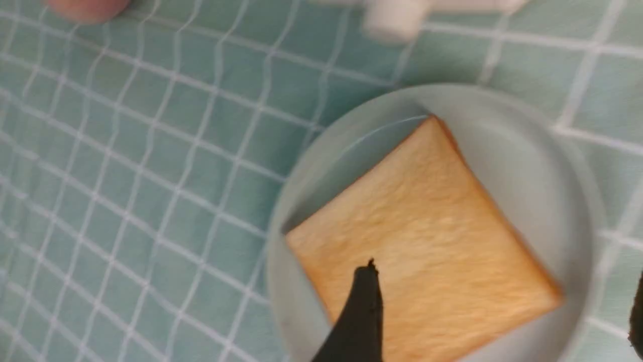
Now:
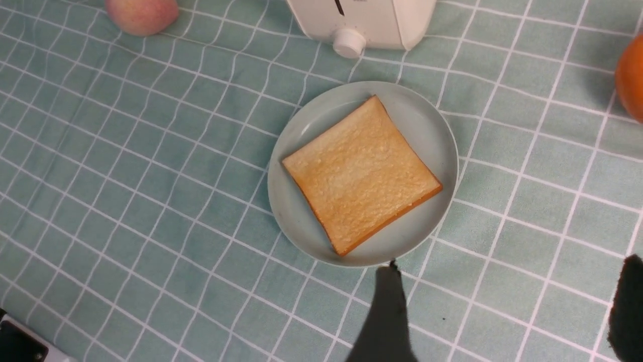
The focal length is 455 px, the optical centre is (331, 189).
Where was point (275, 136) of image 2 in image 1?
[282, 179]
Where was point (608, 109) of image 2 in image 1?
out of view
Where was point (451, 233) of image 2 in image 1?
out of view
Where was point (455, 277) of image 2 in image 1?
out of view
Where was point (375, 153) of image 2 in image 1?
[438, 228]
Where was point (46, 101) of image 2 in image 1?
[7, 129]
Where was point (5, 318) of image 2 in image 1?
out of view
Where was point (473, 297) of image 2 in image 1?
out of view
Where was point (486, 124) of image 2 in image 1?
out of view
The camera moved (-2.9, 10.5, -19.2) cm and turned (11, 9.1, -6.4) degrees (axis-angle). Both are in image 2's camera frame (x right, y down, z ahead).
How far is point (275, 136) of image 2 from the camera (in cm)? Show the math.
In image 1: (282, 179)
Lens distortion: small
Corrected for the turn = (282, 179) rotated by (-11, -9.1, 6.4) degrees = (202, 258)
Shift in y = 258 - 136 = 122 px
Pixels from centre = 258 - 189 = 69 px
Depth = (focal length * move down - pixels from centre * move ahead) / shift = (455 * 10.5 - 69 * (-19.2)) / 122 = (4777.5 - (-1324.8)) / 122 = 6102.3 / 122 = 50.0 cm
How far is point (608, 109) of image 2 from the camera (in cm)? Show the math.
In image 1: out of view, so can't triangulate
Depth ≈ 40.3 cm
